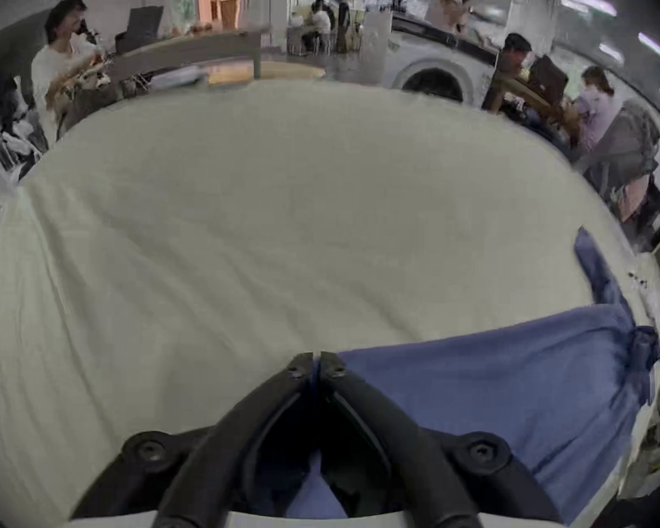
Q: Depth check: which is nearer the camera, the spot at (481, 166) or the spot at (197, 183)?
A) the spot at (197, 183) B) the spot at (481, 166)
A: A
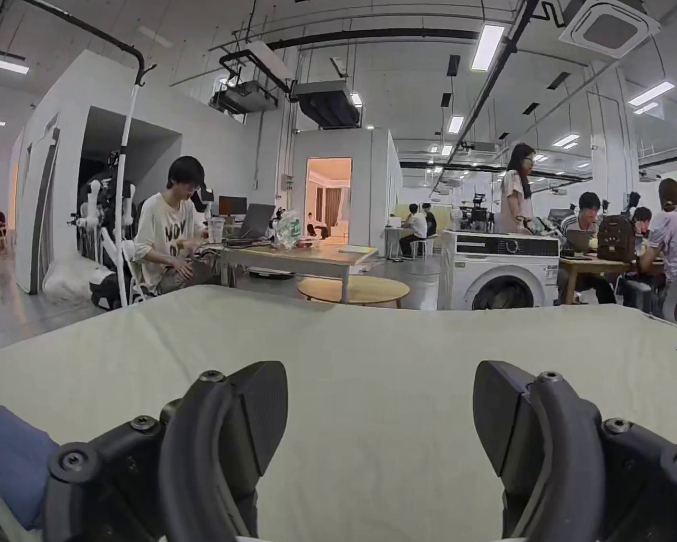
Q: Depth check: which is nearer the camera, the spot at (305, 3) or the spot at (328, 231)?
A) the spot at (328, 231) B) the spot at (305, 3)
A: B
